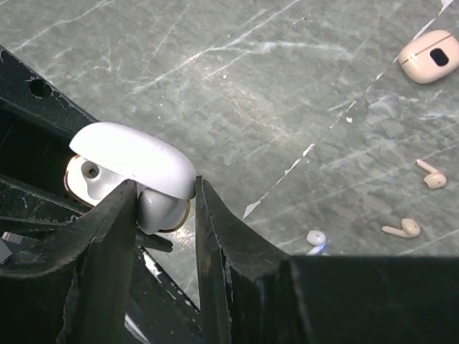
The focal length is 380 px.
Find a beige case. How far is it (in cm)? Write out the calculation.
Pixel: (434, 55)
Edges: (419, 37), (443, 75)
Size in the image = √((443 − 419)² + (75 − 37)²) = 45 px
True size ≈ 4.4 cm
Distance = focal length × true size / size in the image = 380 × 4.4 / 45 = 37.2 cm
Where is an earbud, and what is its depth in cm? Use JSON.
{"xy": [410, 229], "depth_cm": 36.0}
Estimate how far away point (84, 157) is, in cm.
14.9
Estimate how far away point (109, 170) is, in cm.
15.7
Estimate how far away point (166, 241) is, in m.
0.17
